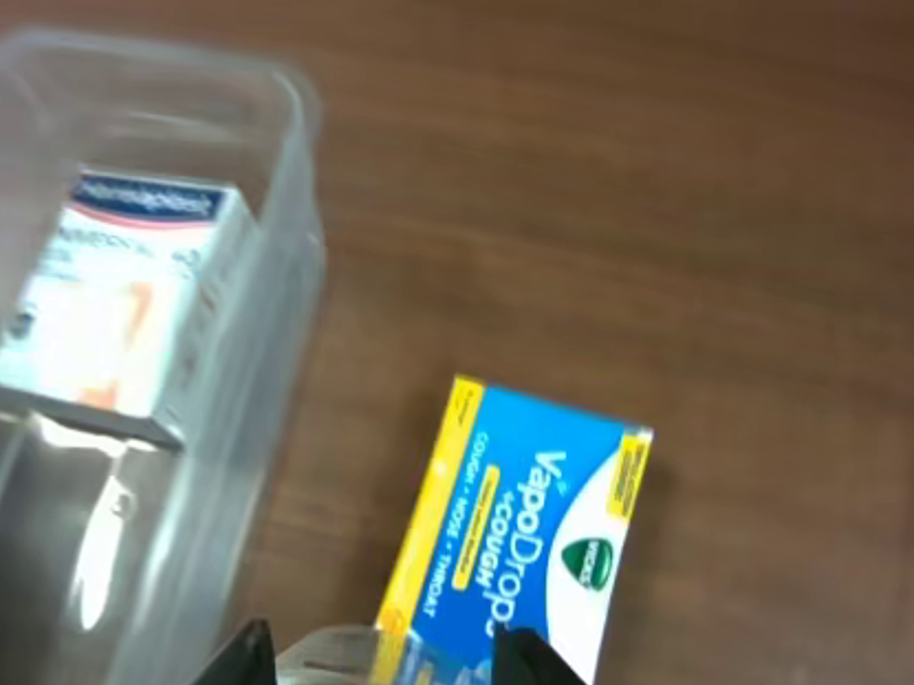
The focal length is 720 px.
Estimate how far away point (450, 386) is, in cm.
31.9
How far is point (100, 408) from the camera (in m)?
0.274
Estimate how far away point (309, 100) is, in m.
0.370
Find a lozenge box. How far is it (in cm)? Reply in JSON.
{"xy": [516, 531], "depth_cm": 26.6}
